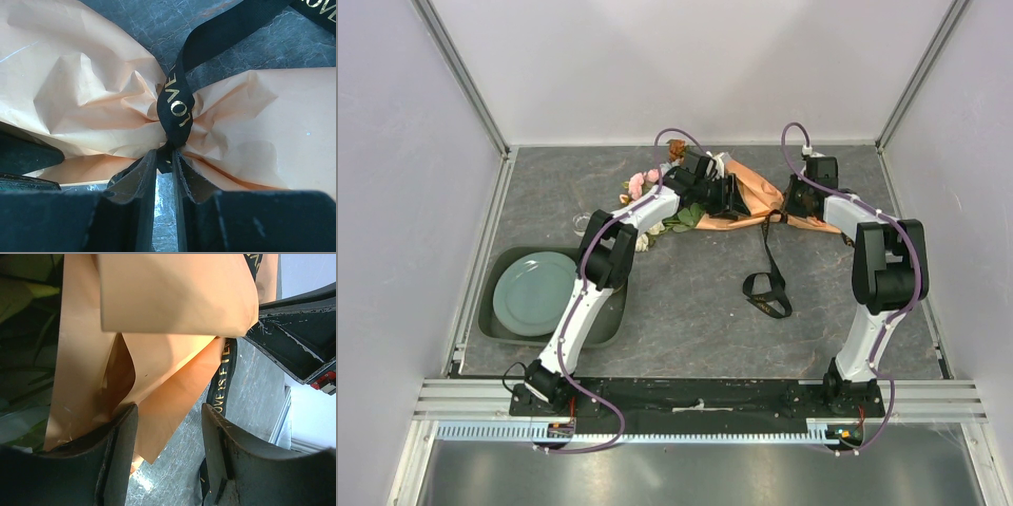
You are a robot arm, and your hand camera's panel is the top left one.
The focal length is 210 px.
the black lettered ribbon at (178, 102) distance from viewpoint - 5.1 inches
distance camera to the point at (88, 175) - 7.8 inches
the point at (316, 20) depth value - 5.7 inches
the point at (224, 136) z-depth - 6.1 inches
the point at (193, 153) camera distance - 6.2 inches
depth at the point at (295, 25) - 6.0 inches
distance camera to the point at (310, 34) - 5.9 inches
